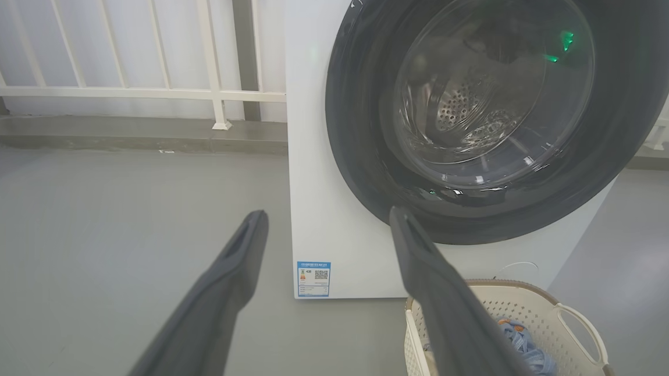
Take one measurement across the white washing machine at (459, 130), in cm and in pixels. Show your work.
Actual span ≈ 53.4 cm
Edges: (288, 130), (649, 130)
Span in the image = 649 - 288 = 361 px
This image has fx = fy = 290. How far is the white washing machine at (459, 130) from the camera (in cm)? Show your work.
Distance from the camera = focal length * actual span / span in the image = 290 * 53.4 / 361 = 42.9 cm
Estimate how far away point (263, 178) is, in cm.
109.4
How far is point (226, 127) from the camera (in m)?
1.288
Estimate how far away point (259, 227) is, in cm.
9.6
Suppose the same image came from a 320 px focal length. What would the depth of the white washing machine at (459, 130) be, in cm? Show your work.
Distance from the camera = focal length * actual span / span in the image = 320 * 53.4 / 361 = 47.3 cm
